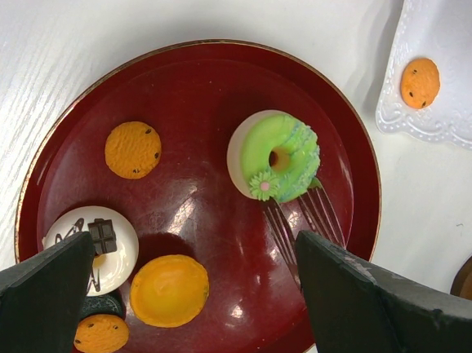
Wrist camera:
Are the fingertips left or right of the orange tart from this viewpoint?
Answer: Right.
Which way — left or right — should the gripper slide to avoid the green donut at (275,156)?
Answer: Left.
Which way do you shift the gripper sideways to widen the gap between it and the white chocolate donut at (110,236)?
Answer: Right.
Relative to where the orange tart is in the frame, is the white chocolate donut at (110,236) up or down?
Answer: Up.
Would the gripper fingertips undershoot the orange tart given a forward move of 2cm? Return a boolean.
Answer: True
